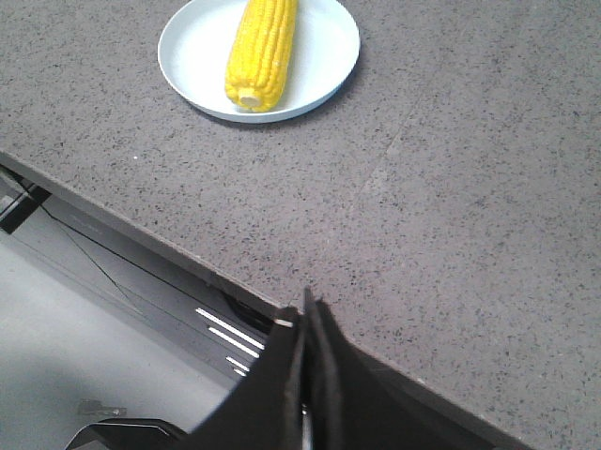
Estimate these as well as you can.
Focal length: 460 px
If I'm looking through this camera, how far away is the pale floor at pixel x=84, y=346?
Answer:
1.087 meters
Has the surface at x=77, y=345 got more than 3 meters of space between it and the camera?
Answer:
No
So how far away from us is the surface at x=561, y=362 in this picture?
Answer:
0.291 meters
For this image, determine the depth of the surface at x=214, y=400.
Answer:
1.012 meters
Say the depth of the surface at x=271, y=343.
Answer:
0.093 meters
What depth would a depth sensor at the camera report for the surface at x=189, y=38?
Answer:
0.451 meters
Estimate how far from the lens the surface at x=447, y=320 is.
Answer:
0.307 meters
